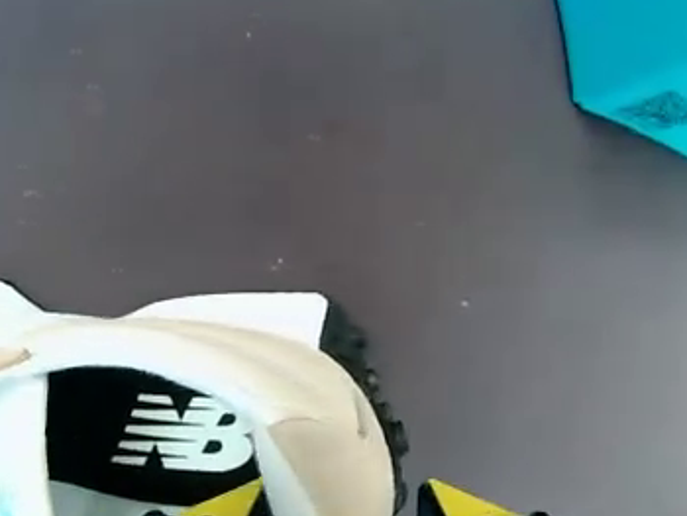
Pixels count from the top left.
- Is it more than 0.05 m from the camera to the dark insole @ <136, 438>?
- yep
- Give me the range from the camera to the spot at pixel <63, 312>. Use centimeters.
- 15.4 cm
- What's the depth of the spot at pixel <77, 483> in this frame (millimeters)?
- 114 mm
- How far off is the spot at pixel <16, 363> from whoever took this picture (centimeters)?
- 7.0 cm
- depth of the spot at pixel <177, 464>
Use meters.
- 0.120 m
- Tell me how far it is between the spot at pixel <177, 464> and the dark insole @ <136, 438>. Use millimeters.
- 17 mm
